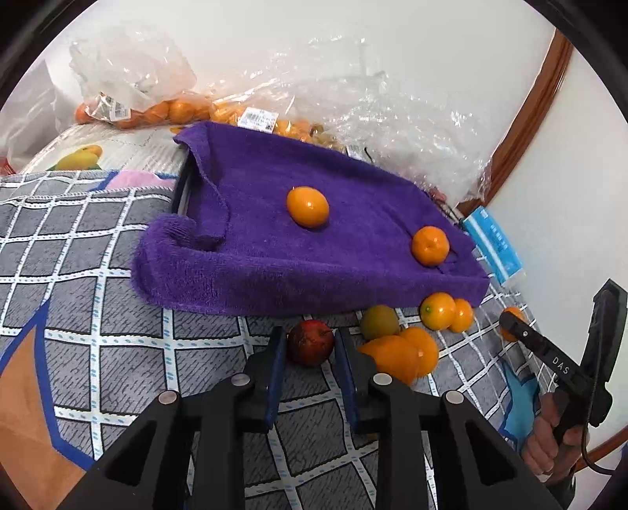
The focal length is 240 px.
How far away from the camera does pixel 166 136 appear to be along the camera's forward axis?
0.751 ft

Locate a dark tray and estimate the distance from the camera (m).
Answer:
[185, 186], 0.148 m

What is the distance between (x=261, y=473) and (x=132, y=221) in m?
0.17

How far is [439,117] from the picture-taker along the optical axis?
0.867 feet

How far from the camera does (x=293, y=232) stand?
7.47 inches

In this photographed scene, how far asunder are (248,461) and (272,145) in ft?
0.94

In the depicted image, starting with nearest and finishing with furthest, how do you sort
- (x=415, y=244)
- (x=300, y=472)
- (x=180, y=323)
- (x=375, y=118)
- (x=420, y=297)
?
(x=300, y=472) → (x=180, y=323) → (x=420, y=297) → (x=415, y=244) → (x=375, y=118)

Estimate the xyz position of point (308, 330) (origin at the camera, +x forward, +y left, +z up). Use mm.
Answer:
(116, 1, -28)

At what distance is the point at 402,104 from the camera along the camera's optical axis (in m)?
0.30

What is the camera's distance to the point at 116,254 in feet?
0.37

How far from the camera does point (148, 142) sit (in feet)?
0.68

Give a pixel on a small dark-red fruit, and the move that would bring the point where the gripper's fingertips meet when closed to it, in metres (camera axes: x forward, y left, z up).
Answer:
(310, 342), offset (-0.019, 0.000, 0.002)

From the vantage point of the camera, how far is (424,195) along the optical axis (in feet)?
1.10

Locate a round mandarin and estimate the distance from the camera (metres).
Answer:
[430,246], 0.229 metres

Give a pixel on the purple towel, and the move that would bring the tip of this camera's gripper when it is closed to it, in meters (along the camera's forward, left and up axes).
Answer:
(314, 243), offset (0.061, -0.004, 0.058)

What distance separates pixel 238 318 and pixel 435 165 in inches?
15.94

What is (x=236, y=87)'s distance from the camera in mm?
279

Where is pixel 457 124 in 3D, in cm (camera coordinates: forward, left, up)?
(24.3, -20.5, 20.8)

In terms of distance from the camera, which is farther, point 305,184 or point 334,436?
point 305,184

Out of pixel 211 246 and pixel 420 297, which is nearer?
pixel 211 246

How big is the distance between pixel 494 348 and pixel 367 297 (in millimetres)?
203
